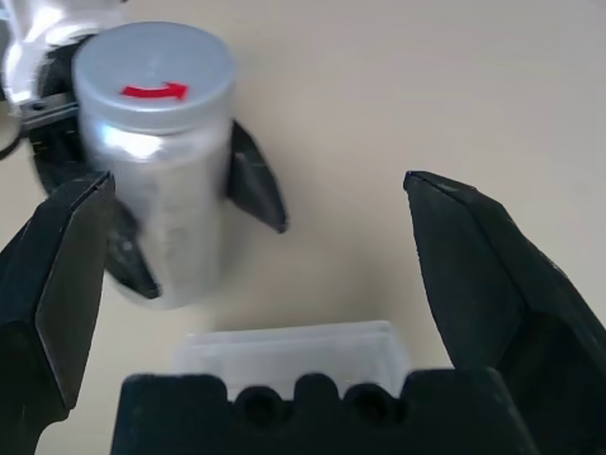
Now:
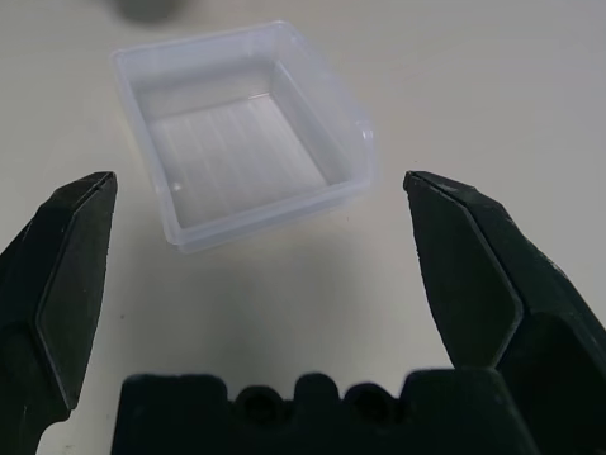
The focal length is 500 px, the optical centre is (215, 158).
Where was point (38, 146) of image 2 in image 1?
[89, 413]
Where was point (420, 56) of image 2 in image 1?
hidden
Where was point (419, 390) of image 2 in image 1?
on the gripper
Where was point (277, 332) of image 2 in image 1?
out of view
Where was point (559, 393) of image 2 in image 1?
on the gripper
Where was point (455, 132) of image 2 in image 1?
out of view
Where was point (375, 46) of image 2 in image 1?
hidden
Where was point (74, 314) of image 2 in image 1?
on the gripper
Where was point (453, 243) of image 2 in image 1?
on the gripper
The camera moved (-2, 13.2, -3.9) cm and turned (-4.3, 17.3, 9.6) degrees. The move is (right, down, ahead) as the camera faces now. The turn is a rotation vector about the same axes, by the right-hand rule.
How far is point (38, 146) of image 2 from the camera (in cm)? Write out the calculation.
Same point in image 1: (89, 413)
Lens distortion: small
With the camera's turn undone = (89, 413) rotated by (4.3, -17.3, -9.6) degrees = (-33, 425)
Disparity in y = 425 - 146 = 279 px
Pixels from centre = 425 - 158 = 267 px
Depth = (focal length × move down - pixels from centre × move ahead) / disparity = (500 × 13.2 - 267 × (-3.9)) / 279 = (6600 - (-1041.3)) / 279 = 7641.3 / 279 = 27.4 cm
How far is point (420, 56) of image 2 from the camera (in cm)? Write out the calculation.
Same point in image 1: hidden, so can't triangulate
Depth ≈ 33.1 cm
